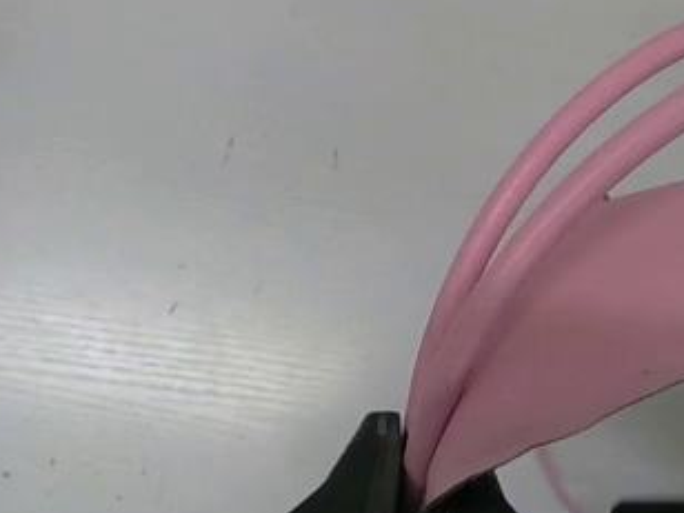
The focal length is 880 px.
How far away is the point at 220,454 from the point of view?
1.718 ft

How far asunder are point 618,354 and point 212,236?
45.4cm

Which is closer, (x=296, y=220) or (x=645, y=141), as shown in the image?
(x=645, y=141)

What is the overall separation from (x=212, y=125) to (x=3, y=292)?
6.17 inches

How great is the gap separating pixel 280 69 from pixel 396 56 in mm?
73

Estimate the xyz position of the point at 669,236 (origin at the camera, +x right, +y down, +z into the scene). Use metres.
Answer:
(0.046, -0.003, 0.118)

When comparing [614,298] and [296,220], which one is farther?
[296,220]

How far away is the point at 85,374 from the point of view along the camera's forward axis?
20.89 inches

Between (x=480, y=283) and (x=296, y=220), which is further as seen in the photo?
(x=296, y=220)

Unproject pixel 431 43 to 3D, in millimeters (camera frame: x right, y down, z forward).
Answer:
(59, -136, 573)

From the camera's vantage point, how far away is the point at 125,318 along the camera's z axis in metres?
0.537

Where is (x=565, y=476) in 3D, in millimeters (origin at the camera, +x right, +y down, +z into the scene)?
(139, 138, 525)

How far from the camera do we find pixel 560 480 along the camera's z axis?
0.524m

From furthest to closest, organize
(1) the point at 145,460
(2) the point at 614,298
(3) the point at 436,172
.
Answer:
(3) the point at 436,172
(1) the point at 145,460
(2) the point at 614,298

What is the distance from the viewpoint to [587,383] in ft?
0.351

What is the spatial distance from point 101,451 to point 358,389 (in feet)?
0.505

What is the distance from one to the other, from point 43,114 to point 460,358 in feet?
1.606

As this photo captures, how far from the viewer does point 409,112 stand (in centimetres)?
56.4

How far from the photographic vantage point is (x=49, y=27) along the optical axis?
567 millimetres

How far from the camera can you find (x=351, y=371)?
53.4cm

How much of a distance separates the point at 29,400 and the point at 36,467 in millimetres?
39

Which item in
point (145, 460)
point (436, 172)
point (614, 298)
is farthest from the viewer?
point (436, 172)

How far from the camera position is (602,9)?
0.580 metres
